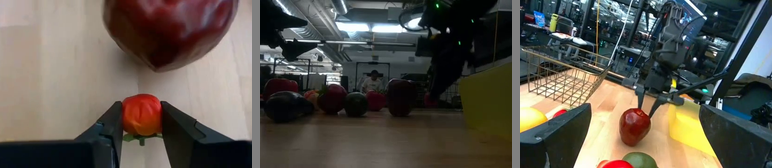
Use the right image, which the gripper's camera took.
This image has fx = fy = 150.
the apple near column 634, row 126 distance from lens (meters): 0.34
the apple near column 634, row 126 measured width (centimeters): 8
